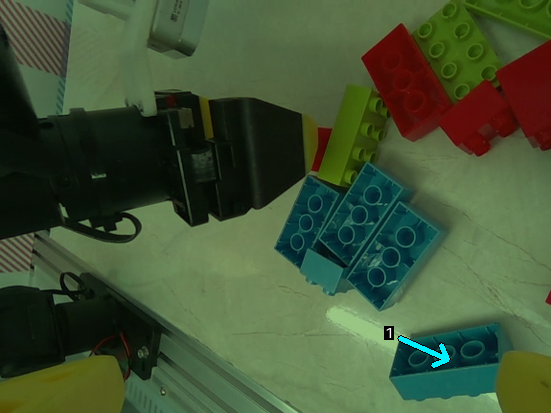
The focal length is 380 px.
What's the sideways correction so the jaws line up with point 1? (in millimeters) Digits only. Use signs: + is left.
-79

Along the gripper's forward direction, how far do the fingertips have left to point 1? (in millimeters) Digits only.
88

